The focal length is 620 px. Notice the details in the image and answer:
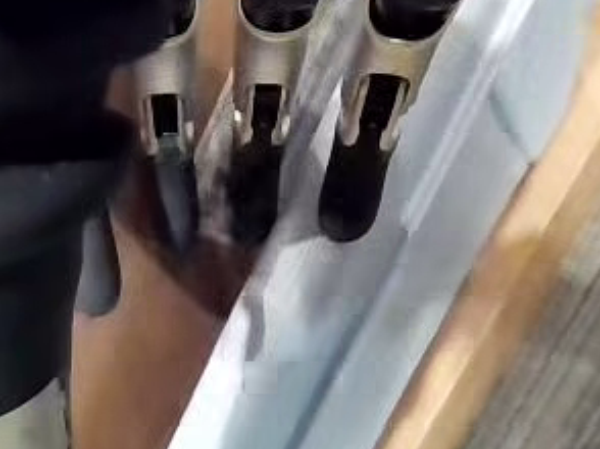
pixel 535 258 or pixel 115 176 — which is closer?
pixel 115 176

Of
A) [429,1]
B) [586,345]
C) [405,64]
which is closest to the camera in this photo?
[429,1]

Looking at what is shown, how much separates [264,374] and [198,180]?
5.0 centimetres

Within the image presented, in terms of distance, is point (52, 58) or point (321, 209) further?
point (321, 209)

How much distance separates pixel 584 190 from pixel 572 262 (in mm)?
132

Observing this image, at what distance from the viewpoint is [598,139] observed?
0.418 metres

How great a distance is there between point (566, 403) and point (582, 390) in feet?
0.052

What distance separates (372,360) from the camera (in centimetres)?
20.6

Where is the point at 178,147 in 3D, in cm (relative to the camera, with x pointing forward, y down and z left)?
(13.3, -1.7, 2.7)

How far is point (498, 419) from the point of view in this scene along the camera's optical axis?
1.836 feet

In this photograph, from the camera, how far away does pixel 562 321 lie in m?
0.558

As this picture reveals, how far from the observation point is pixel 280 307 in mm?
147

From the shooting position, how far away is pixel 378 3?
111 mm

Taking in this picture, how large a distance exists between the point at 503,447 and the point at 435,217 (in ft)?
1.378

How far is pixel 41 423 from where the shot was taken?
59 mm

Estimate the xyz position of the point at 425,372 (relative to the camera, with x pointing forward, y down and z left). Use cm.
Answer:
(41.5, 9.7, -8.0)

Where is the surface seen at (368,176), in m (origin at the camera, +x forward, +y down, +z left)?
(0.135, -0.010, -0.014)

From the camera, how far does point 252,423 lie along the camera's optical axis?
149mm

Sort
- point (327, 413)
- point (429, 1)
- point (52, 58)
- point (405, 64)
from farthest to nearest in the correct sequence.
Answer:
point (327, 413), point (405, 64), point (429, 1), point (52, 58)

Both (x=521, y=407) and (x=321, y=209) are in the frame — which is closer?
(x=321, y=209)

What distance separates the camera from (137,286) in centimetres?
14.6

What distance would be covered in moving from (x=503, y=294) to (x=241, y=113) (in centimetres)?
32.6

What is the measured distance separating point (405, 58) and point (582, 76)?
1.091 feet
